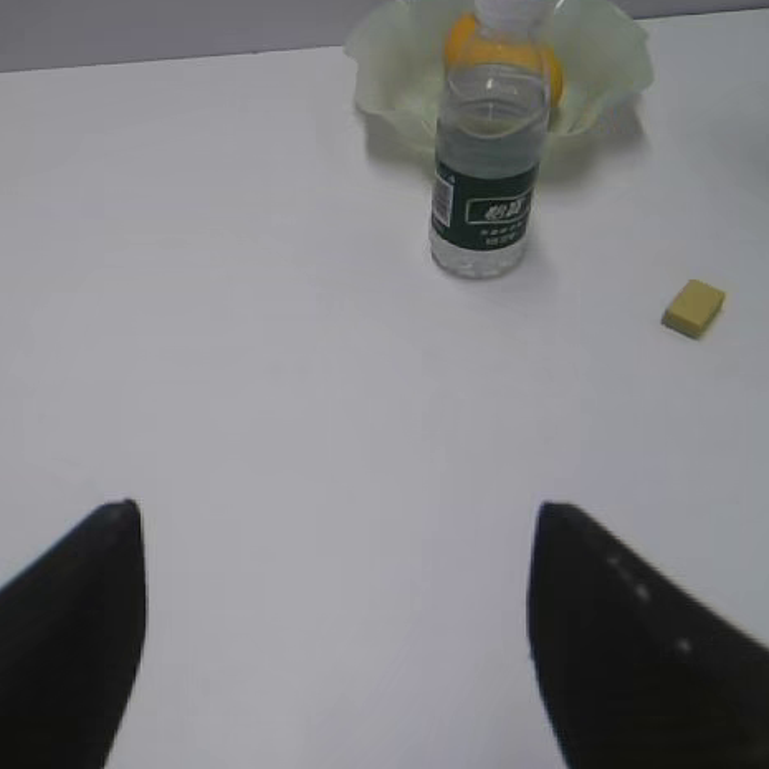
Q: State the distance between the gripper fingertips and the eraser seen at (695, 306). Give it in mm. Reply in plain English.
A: Straight-line range from the fingertips to the eraser seen at (695, 306): 397 mm.
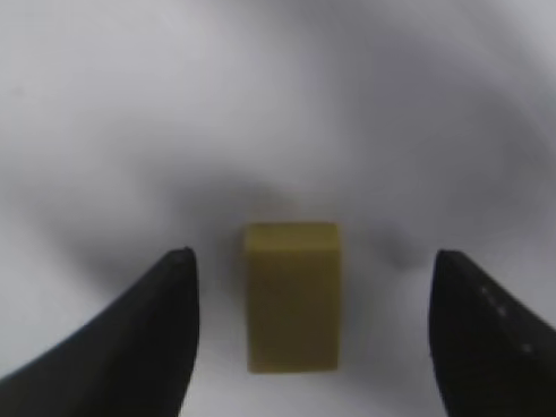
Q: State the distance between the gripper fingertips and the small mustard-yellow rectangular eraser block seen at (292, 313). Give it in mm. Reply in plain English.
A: Straight-line range from the fingertips to the small mustard-yellow rectangular eraser block seen at (292, 313): 9 mm.
